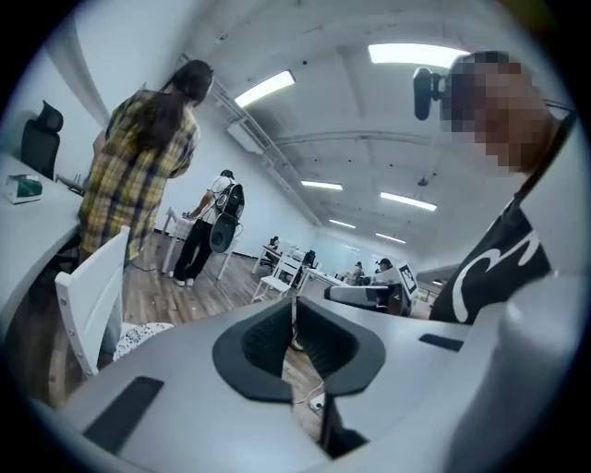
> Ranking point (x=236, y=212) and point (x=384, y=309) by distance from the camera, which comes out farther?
Point (x=236, y=212) is farther.
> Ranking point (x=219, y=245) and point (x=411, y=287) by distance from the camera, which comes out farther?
Point (x=219, y=245) is farther.
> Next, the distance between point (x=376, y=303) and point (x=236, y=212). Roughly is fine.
About 66 inches.
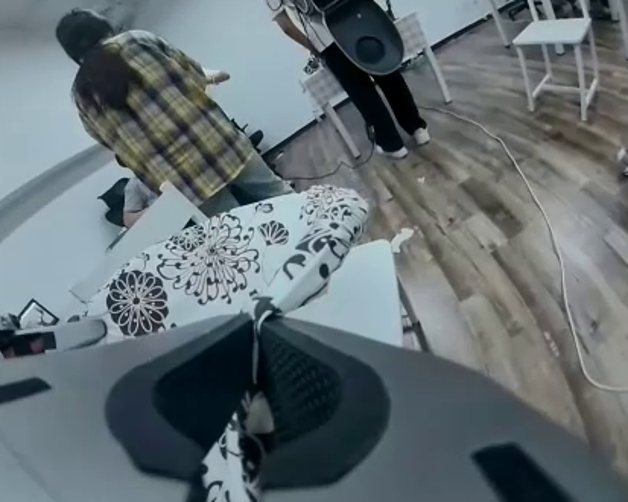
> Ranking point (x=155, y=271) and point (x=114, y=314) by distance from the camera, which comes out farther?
Point (x=155, y=271) is farther.
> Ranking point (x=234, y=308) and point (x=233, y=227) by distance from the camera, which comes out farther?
Point (x=233, y=227) is farther.
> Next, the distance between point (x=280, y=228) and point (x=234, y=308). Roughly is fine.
About 5 inches.
